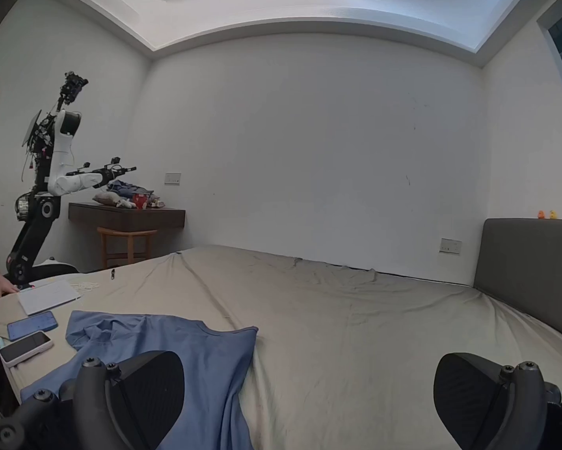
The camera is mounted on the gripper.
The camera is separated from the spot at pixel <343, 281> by 43.2 in.
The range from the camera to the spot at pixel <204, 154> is 66.0 in.
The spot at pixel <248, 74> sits 62.4 in from the camera.
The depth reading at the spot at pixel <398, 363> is 16.1 in.
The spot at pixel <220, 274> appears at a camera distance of 38.6 in.
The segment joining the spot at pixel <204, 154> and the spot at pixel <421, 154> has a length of 63.0 in.
